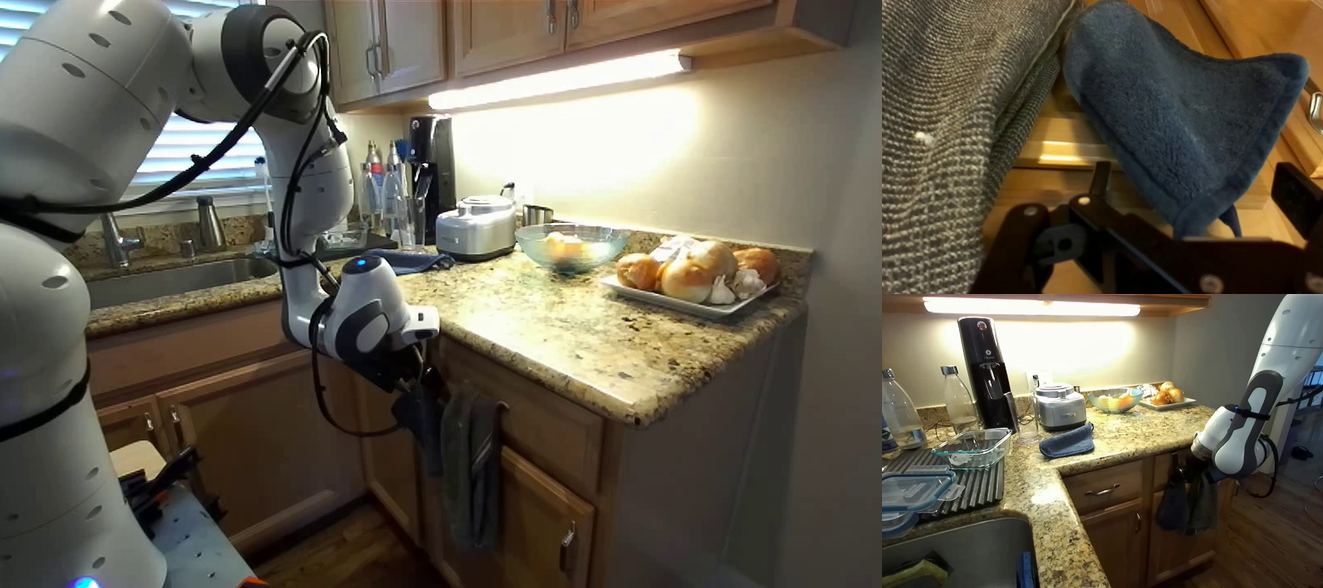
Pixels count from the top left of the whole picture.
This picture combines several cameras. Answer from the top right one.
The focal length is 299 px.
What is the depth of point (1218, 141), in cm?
20.4
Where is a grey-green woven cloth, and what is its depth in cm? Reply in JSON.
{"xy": [955, 143], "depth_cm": 13.1}
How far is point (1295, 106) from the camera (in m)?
0.304
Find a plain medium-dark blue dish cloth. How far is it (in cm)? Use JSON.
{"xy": [1177, 123], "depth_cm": 18.9}
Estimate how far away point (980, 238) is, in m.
0.129
